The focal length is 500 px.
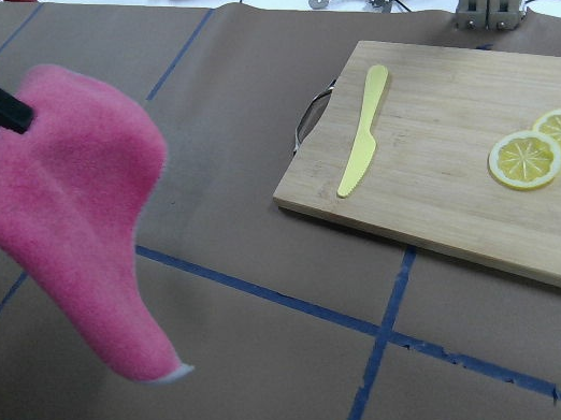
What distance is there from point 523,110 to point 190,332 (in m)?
0.378

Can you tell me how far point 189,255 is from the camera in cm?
50.9

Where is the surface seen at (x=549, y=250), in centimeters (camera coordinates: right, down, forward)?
(21.2, 3.2, 39.9)

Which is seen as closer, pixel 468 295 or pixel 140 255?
pixel 468 295

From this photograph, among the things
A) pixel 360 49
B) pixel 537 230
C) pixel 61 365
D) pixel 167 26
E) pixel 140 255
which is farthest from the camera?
pixel 167 26

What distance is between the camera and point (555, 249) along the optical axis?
1.307 feet

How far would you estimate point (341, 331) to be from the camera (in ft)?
1.387

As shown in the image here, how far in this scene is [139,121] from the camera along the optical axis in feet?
1.199

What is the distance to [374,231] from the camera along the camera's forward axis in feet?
1.510

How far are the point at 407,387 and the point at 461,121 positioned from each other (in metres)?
0.258

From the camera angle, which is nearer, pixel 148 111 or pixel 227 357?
pixel 227 357

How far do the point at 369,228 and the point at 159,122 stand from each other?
0.324 m

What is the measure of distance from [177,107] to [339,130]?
0.767 ft

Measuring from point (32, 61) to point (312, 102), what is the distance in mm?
525

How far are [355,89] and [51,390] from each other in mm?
438

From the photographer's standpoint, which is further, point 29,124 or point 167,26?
point 167,26

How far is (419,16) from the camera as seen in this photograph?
61.2 centimetres

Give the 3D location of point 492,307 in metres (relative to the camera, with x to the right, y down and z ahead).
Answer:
(0.168, 0.078, 0.401)

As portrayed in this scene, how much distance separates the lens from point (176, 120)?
632 mm

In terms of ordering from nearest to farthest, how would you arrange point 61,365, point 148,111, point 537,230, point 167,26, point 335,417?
1. point 335,417
2. point 537,230
3. point 61,365
4. point 148,111
5. point 167,26

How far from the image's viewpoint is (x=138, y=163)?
0.367 meters

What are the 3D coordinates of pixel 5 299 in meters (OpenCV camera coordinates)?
(-0.306, 0.099, 0.543)

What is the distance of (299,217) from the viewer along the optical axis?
499 millimetres
